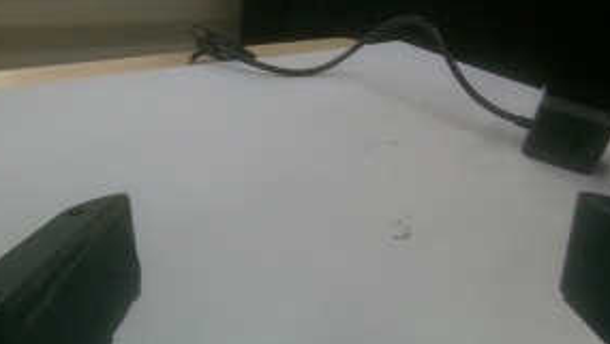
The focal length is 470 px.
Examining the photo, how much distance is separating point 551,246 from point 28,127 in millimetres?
354

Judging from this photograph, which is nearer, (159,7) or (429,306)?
(429,306)

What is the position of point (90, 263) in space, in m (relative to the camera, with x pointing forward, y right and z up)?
(0.074, -0.034, -0.015)

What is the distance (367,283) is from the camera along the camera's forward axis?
235mm

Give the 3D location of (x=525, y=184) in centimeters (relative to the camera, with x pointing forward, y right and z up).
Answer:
(36.1, 17.1, -1.0)

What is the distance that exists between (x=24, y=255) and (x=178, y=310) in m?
0.143

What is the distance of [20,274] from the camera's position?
0.062 metres

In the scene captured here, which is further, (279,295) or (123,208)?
(279,295)

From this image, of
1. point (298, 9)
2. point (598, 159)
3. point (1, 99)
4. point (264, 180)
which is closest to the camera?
point (264, 180)

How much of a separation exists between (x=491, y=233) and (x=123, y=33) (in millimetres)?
1550

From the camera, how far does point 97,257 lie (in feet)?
0.250

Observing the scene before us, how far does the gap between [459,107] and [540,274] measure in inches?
10.34

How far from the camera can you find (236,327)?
0.198 meters

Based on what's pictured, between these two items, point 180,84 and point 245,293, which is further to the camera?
point 180,84

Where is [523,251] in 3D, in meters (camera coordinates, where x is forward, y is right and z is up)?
(0.282, 0.133, -0.048)

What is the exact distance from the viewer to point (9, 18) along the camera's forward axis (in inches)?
52.29

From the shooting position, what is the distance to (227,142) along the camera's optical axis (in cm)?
34.4

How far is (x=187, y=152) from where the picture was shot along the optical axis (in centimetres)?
32.2

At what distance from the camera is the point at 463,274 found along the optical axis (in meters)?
0.253

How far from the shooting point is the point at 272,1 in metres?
1.468

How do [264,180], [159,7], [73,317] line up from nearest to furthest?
[73,317] → [264,180] → [159,7]

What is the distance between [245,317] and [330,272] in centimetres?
5.4

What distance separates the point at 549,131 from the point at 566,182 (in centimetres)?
4.5
